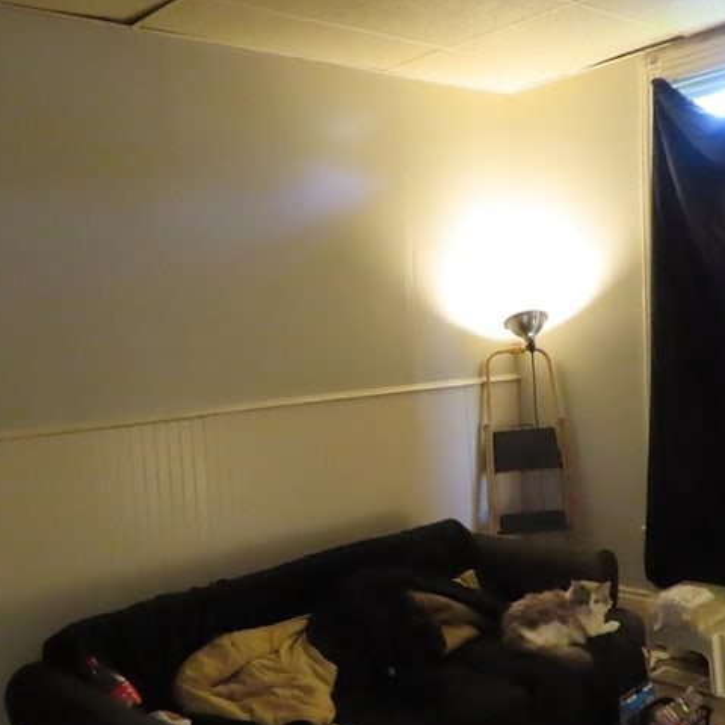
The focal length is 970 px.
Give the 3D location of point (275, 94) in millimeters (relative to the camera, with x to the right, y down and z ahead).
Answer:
(-324, -997, 3645)

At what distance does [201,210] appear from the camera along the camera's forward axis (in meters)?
3.42

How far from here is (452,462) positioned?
4281 millimetres

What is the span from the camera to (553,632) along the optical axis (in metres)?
3.13

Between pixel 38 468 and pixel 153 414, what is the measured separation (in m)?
0.44

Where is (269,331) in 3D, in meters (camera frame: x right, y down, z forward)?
(-0.35, -0.11, 3.61)

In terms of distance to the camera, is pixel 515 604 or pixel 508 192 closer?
pixel 515 604

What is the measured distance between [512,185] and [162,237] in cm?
195

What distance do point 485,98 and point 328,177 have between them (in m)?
1.10

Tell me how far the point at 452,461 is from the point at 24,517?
1.98m

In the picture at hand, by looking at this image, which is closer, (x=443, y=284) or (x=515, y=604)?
(x=515, y=604)

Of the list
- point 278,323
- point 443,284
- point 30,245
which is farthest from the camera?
point 443,284

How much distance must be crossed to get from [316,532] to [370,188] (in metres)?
1.41

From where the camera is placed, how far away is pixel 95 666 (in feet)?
8.74

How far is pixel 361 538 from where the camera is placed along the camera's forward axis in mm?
3871

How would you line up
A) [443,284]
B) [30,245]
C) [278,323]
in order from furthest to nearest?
1. [443,284]
2. [278,323]
3. [30,245]

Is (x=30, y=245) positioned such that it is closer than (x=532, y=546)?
Yes

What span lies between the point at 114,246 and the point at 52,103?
475 mm

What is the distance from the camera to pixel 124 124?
321 centimetres

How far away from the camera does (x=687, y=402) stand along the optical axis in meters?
3.87

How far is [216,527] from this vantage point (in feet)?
11.1

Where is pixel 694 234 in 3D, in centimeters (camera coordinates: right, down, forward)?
(131, -50, 385)

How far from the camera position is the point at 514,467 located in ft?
14.0
